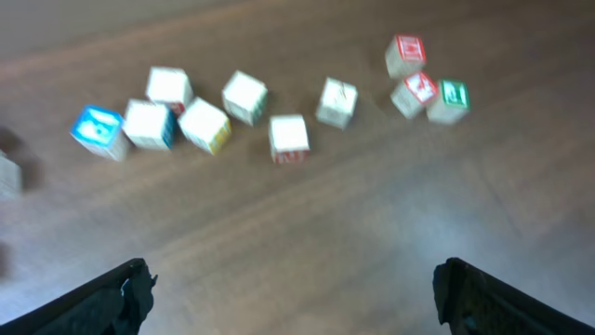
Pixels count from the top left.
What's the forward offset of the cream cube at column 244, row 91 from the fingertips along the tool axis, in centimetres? 21.2cm ahead.
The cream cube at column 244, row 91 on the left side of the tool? yes
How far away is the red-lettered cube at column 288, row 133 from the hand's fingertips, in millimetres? The red-lettered cube at column 288, row 133 is 187mm away.
